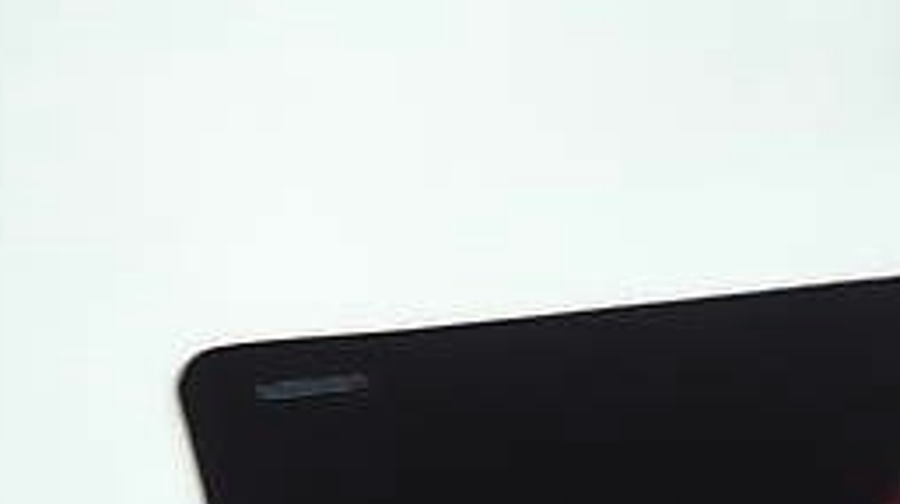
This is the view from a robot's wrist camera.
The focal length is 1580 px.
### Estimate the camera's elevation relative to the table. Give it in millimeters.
Approximately 377 millimetres.

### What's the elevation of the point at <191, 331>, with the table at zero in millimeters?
Approximately 0 millimetres.

